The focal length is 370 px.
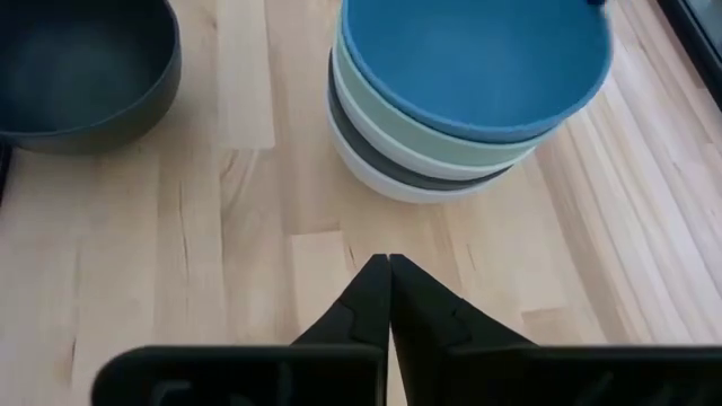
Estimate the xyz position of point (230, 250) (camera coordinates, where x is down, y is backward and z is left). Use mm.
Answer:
(34, -272, 95)

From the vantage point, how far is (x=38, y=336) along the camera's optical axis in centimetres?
23.1

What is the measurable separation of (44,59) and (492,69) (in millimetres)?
329

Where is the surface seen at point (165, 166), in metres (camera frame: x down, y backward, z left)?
(-0.031, -0.287, 0.152)

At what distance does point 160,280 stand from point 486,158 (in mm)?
230

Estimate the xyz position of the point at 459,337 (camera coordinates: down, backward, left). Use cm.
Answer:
(2.2, -6.1, -1.7)

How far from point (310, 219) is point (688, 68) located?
1.680 feet

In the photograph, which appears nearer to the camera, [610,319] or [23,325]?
[23,325]

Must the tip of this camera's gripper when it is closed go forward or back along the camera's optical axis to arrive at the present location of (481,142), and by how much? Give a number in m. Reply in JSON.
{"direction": "forward", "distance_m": 0.078}

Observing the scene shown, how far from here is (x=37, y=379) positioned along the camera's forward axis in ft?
0.733

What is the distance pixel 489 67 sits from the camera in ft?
0.815

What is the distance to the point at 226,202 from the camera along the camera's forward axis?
0.934 ft

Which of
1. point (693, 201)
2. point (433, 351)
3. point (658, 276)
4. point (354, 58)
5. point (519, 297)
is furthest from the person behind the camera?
point (693, 201)

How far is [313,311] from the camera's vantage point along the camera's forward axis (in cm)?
26.6

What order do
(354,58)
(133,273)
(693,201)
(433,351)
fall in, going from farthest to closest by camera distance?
(693,201)
(133,273)
(354,58)
(433,351)

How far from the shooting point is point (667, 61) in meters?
0.450

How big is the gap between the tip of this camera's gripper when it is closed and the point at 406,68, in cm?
17.3

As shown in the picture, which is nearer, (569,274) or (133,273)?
(133,273)

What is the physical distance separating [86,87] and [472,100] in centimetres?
29.0

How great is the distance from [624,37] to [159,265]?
57.2 centimetres

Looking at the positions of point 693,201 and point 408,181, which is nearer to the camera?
point 408,181

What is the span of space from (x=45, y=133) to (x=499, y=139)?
0.250 meters

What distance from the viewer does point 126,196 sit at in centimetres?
27.3

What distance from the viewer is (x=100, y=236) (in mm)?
260

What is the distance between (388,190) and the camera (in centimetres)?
24.9

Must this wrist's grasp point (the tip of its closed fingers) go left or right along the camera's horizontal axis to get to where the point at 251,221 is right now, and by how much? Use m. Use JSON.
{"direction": "left", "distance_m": 0.093}

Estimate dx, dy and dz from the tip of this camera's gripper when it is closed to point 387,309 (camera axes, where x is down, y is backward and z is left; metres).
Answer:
(0.002, 0.037, 0.005)
